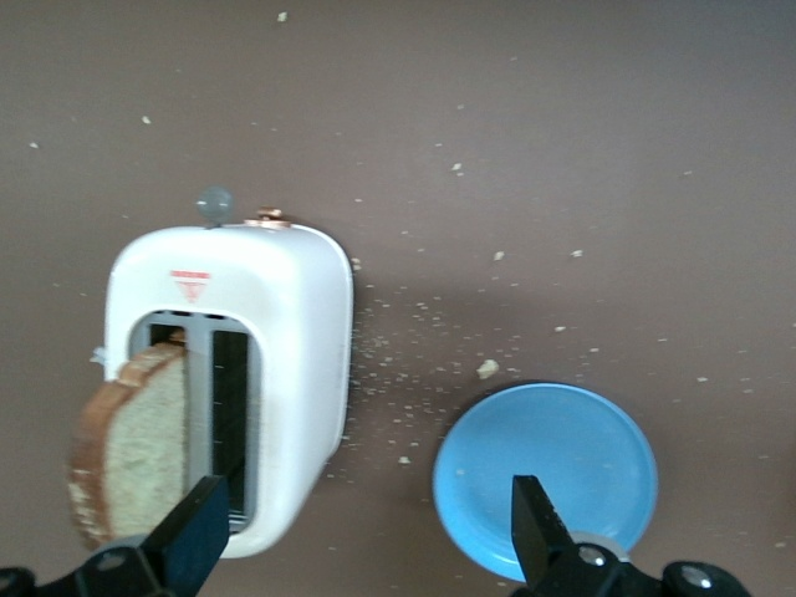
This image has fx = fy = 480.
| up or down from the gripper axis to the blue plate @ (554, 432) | down |
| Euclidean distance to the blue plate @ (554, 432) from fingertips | 32.3 centimetres |
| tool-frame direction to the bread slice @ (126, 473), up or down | down |
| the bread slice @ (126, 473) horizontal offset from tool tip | 13.7 centimetres left |
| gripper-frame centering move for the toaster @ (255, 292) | 7.8 centimetres left, then 5.8 centimetres up |
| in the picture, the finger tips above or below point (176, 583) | above |
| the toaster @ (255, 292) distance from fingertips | 16.2 centimetres |
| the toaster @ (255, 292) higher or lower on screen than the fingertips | higher |
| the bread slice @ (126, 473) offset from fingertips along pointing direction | 8.7 centimetres |
